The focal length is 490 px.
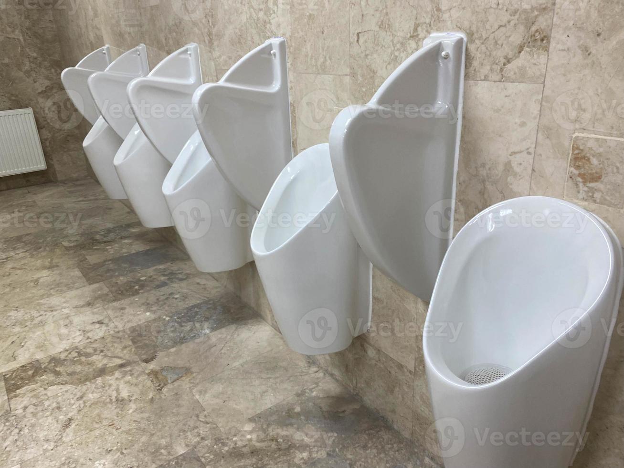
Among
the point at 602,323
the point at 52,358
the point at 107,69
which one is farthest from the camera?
the point at 107,69

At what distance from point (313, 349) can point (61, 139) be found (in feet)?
14.2

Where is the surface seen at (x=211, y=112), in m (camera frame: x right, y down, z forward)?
(-0.34, -0.41, 1.64)

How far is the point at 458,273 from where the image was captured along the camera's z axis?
109 centimetres

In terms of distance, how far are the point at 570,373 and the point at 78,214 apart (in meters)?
3.94

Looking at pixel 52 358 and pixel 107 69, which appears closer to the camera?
pixel 52 358

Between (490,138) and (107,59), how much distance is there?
299cm

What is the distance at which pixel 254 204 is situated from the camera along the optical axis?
1861 millimetres

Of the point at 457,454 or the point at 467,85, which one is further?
the point at 467,85

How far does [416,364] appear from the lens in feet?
5.04

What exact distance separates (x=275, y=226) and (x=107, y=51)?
2.44 meters

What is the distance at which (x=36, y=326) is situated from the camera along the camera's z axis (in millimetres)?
2430

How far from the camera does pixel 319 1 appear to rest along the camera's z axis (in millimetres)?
1498

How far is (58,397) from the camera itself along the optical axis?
1929 millimetres

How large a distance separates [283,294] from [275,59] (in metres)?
0.85

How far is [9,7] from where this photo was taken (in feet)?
14.1

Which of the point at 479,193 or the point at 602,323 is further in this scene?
the point at 479,193

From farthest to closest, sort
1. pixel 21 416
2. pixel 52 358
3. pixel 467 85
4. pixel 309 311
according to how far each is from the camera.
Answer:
pixel 52 358 > pixel 21 416 > pixel 309 311 > pixel 467 85

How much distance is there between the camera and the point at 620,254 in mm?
896

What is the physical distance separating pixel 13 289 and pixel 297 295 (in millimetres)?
2132

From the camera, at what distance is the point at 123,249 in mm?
3322

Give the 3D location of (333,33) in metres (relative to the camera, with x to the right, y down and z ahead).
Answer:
(0.07, -0.61, 1.48)

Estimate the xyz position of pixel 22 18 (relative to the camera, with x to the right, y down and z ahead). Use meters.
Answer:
(-2.59, -1.93, 4.39)
